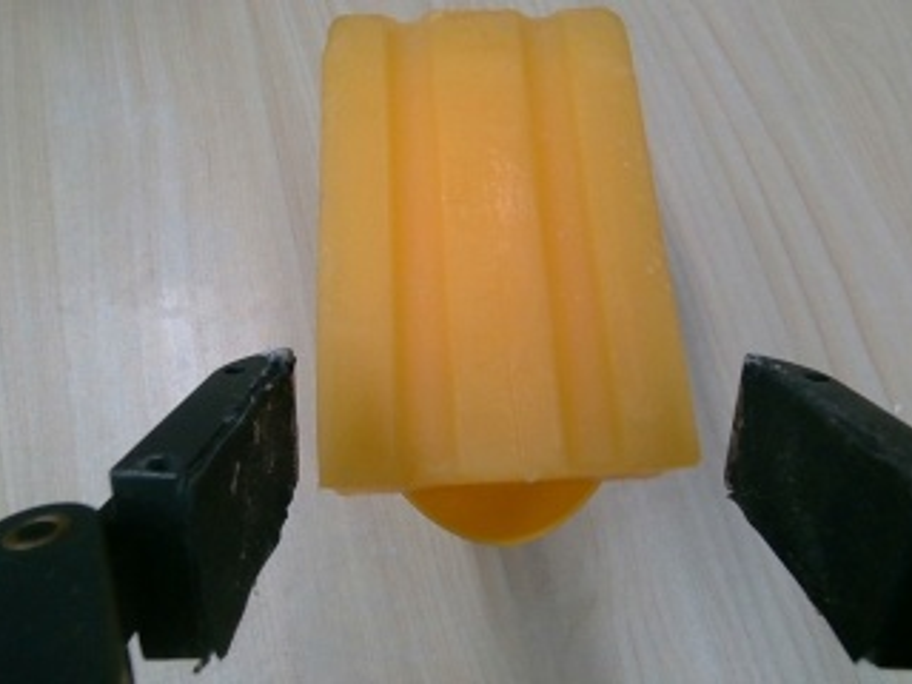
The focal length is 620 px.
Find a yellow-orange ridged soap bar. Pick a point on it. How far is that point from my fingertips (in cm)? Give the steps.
Where the fingertips would meet: pixel (501, 377), depth ≈ 11.2 cm
Yellow-orange ridged soap bar: pixel (505, 374), depth ≈ 12.0 cm
Ahead = object depth − fingertip depth = 12.0 − 11.2 = 0.8 cm
Right of the fingertips ≈ 0.2 cm
Down from the fingertips ≈ 0.0 cm
Distance = √(ahead² + right² + down²) = √(0.8² + 0.2² + 0.0²) = 0.8 cm
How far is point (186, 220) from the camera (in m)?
0.224
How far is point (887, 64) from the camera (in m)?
0.243
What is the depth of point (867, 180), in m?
0.228
